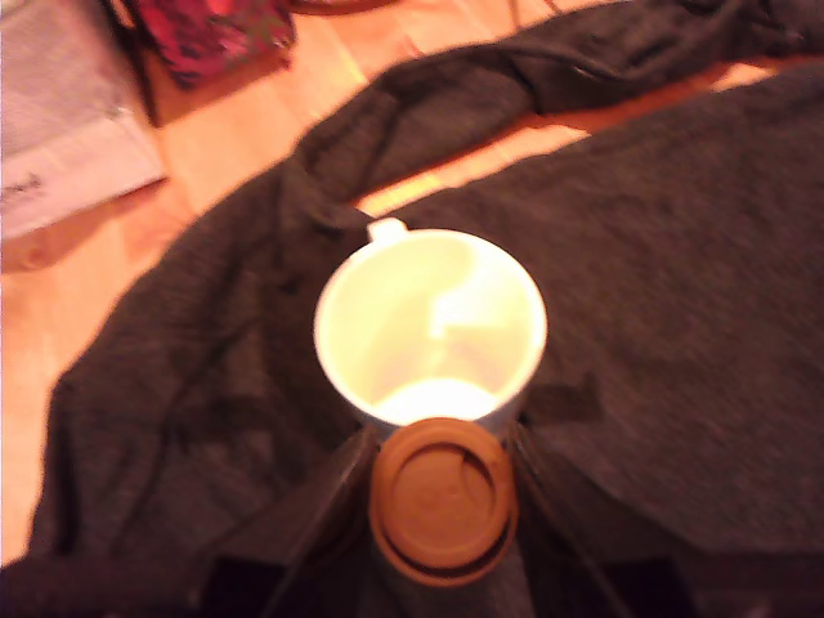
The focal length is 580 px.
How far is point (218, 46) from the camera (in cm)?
39.6
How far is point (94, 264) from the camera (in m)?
0.338
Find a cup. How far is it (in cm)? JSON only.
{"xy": [430, 318], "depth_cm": 26.1}
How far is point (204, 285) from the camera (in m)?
0.287
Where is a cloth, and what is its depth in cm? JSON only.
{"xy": [664, 234], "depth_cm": 31.0}
